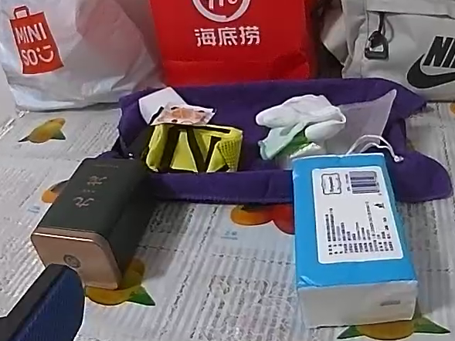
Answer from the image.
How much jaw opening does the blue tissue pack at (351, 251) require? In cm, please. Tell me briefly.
The blue tissue pack at (351, 251): about 8.6 cm.
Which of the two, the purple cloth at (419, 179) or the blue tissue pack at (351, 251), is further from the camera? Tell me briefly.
The purple cloth, I'd say.
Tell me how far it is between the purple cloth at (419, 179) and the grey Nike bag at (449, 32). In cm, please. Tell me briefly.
~23.4 cm
